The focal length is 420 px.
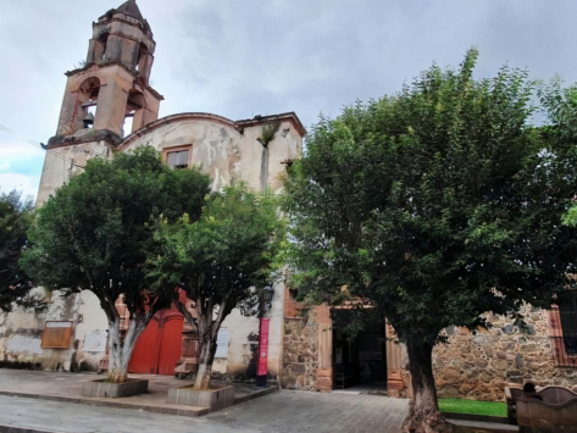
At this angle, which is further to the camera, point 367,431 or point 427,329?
point 367,431

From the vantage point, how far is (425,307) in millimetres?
6861

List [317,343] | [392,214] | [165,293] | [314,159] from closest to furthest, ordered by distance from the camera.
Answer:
[392,214] → [314,159] → [165,293] → [317,343]

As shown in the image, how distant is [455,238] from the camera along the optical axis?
21.6 ft

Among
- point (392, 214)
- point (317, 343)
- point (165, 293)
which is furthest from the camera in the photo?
point (317, 343)

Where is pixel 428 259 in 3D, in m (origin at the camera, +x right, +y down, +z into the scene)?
(2.22, 0.67, 6.63)

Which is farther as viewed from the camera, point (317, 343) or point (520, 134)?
point (317, 343)

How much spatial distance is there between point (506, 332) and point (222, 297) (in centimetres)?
924

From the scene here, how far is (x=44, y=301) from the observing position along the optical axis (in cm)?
1831

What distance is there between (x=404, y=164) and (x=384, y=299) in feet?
7.97

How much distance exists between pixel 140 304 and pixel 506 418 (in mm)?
10276

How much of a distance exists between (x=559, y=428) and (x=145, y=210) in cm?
1079

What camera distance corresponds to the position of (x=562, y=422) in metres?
7.47

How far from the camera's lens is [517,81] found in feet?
23.9

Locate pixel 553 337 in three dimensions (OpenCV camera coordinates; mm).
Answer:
(8287, 3774, 13117)

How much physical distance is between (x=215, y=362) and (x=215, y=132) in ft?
32.7

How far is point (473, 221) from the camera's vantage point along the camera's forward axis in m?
6.33

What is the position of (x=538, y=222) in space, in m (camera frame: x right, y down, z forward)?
(4.15, 0.10, 6.93)

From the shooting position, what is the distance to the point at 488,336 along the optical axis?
13807mm

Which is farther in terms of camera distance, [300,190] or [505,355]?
[505,355]

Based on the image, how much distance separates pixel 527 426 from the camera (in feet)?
25.4

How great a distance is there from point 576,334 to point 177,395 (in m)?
12.0

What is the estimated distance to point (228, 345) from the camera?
16.0 m
